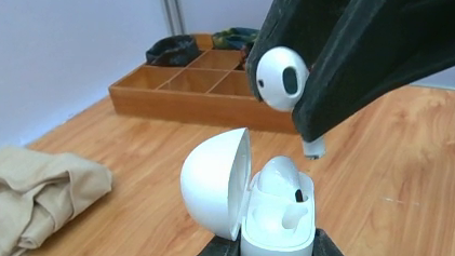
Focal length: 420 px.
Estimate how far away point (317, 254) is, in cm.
11.3
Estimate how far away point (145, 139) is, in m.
0.613
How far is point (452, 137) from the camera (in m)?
0.548
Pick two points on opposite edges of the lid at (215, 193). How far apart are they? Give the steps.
True size ≈ 2.8 cm
Opposite edges: (215, 136), (215, 233)
Size in the image = 233 - 136 = 97 px
